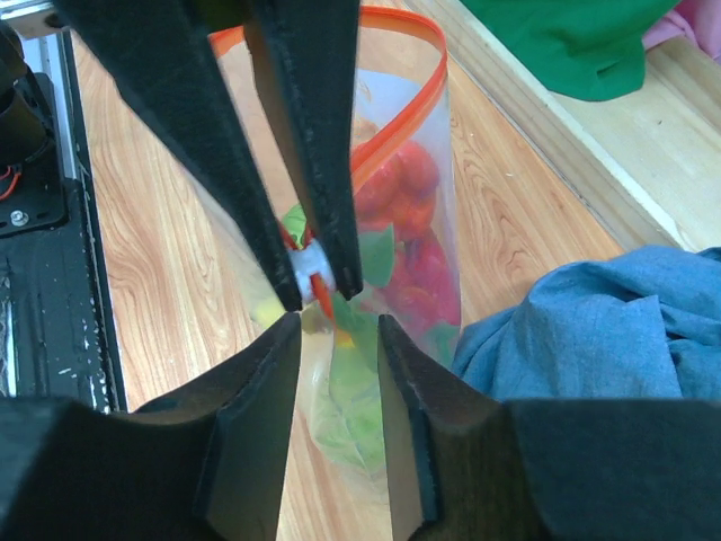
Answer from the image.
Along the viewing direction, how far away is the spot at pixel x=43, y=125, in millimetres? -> Close to 423 mm.
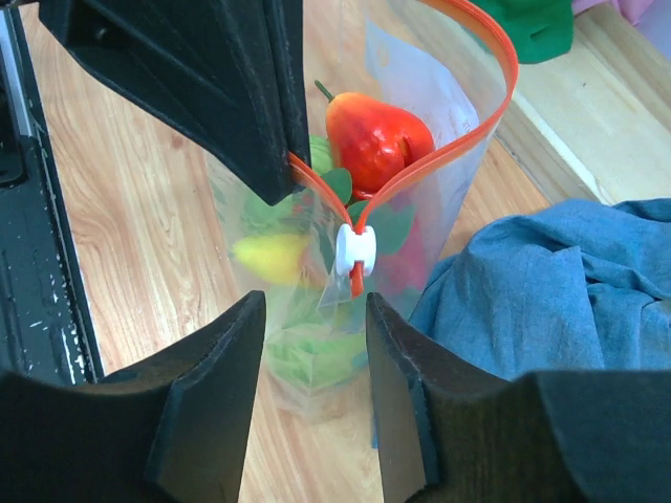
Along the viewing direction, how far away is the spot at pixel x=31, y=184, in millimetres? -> Close to 381 mm.
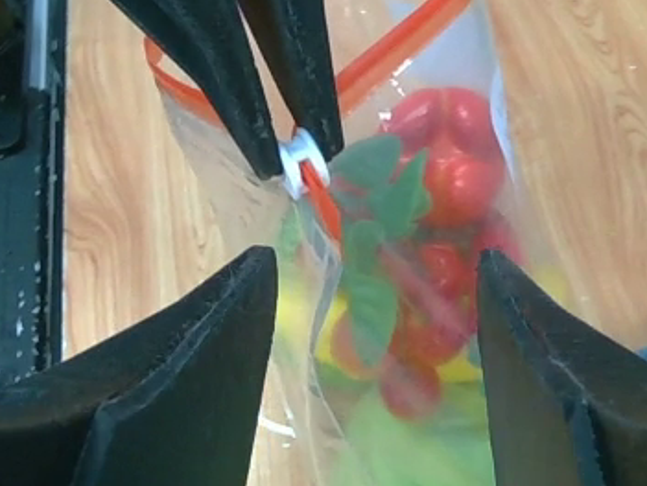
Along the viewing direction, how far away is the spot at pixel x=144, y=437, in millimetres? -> Close to 79 mm.
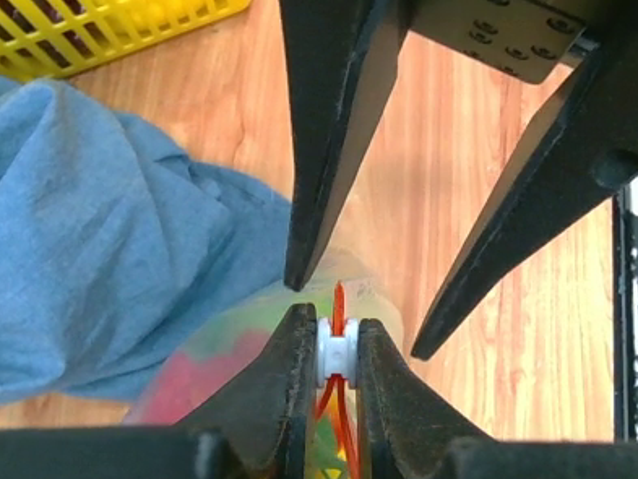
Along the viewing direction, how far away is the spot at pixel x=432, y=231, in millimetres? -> Close to 411 mm.
